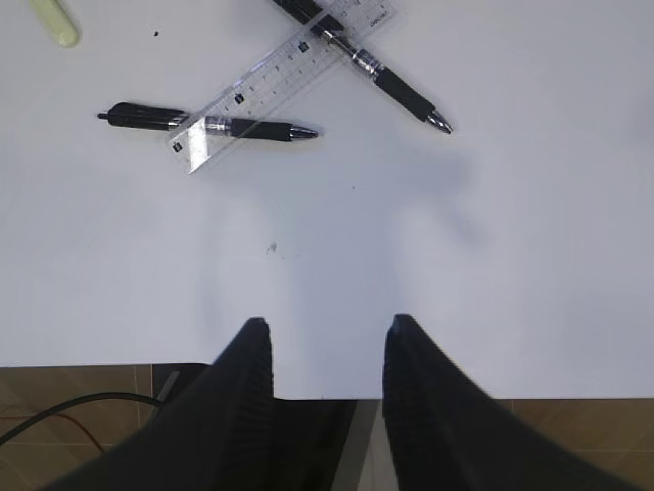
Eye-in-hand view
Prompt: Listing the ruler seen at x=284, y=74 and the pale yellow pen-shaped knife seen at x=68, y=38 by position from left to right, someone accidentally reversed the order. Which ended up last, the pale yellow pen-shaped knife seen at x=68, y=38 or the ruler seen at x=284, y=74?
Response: the pale yellow pen-shaped knife

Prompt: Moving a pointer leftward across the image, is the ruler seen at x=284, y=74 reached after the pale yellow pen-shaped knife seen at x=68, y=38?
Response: no

